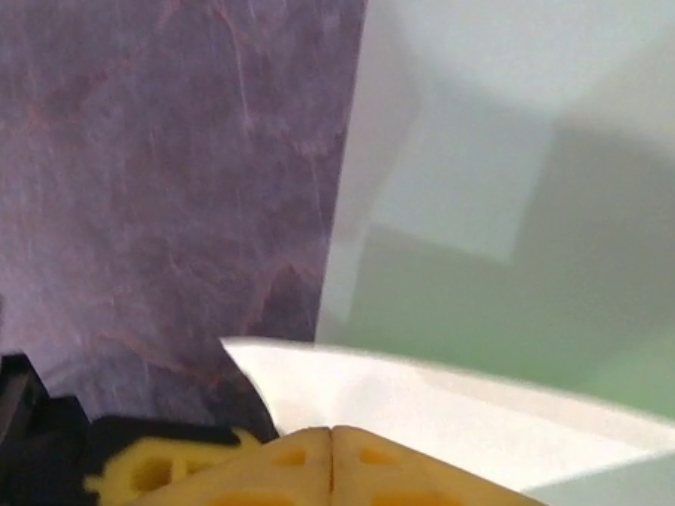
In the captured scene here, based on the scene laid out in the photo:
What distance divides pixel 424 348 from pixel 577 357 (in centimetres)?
3.4

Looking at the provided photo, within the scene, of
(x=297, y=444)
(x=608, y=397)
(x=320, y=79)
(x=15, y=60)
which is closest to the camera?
(x=297, y=444)

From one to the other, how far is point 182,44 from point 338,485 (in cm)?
15.2

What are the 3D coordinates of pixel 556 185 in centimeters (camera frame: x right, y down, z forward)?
(4.1, -1.3, 10.9)

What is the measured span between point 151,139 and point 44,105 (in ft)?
0.29

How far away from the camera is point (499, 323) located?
0.12m

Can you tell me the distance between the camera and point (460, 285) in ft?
0.41

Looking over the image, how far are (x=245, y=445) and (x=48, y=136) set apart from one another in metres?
0.17

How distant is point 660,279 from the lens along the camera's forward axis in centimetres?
10.0

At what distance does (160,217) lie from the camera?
20.1 centimetres

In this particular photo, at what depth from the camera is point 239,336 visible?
180 mm

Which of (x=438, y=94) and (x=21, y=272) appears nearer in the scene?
(x=438, y=94)

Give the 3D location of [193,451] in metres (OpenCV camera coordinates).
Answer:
(-0.037, 0.052, 0.153)

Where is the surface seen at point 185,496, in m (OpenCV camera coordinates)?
(-0.018, 0.029, 0.069)

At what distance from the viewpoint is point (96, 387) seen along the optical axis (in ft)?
0.83

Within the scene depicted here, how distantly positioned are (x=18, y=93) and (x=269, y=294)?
18.8 cm

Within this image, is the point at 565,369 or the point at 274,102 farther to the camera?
the point at 274,102

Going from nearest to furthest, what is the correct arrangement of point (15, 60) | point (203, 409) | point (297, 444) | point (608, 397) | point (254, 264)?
point (297, 444), point (608, 397), point (254, 264), point (203, 409), point (15, 60)

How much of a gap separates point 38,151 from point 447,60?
215 millimetres

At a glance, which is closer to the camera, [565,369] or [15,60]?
[565,369]

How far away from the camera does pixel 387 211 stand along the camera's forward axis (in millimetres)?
136

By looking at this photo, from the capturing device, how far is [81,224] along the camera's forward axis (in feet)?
0.80

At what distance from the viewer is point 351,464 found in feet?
0.25
